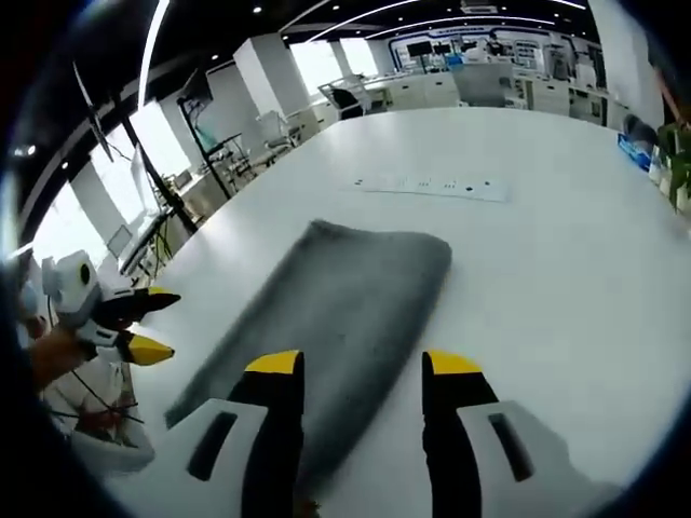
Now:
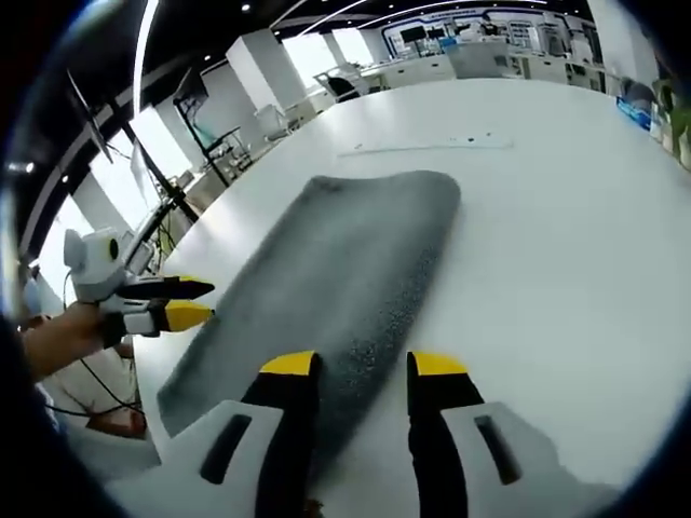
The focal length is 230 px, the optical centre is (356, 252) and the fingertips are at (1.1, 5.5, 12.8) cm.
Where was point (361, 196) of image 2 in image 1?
[359, 249]
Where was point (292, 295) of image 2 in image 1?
[290, 341]
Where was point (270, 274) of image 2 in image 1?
[271, 321]
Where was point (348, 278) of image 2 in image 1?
[340, 337]
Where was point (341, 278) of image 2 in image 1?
[334, 336]
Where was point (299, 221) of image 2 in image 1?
[298, 268]
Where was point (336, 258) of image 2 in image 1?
[333, 314]
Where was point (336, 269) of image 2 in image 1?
[330, 325]
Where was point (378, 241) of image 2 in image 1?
[373, 302]
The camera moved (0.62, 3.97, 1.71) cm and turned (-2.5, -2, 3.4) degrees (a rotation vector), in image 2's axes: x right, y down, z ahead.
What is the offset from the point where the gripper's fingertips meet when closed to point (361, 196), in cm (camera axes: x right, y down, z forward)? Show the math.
In image 1: (359, 249)
Lens distortion: small
Without the rotation = (359, 249) rotated by (2.5, 2, -3.4) degrees = (367, 239)
Parallax in y = 239 - 196 = 43 px
Pixels from centre = 239 - 252 = -13 px
Depth = (focal length * move down - pixels from centre * move ahead) / parallax = (230 * 3.97 - (-13) * 1.71) / 43 = (913.1 - (-22.23)) / 43 = 935.33 / 43 = 21.8 cm
Right of the camera = (x - centre x) * depth / focal length = (361 - 356) * 21.8 / 230 = 0.5 cm
Down from the camera = (y - centre y) * depth / focal length = (196 - 252) * 21.8 / 230 = -5.3 cm
Offset = (right, down, depth) - fingertips = (0.5, -5.3, 21.8) - (1.1, 5.5, 12.8) = (-0.6, -10.8, 9.0) cm
Would the fingertips close on that exact spot? no
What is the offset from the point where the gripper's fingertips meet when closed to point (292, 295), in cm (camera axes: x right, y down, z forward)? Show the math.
In image 1: (290, 341)
Lens distortion: too large to triangulate
Estimated depth ≈ 17.6 cm
Right of the camera ≈ -5.2 cm
Down from the camera ≈ 3.4 cm
Offset = (right, down, depth) - fingertips = (-5.2, 3.4, 17.6) - (1.1, 5.5, 12.8) = (-6.3, -2.1, 4.8) cm
Would the fingertips close on that exact spot? no
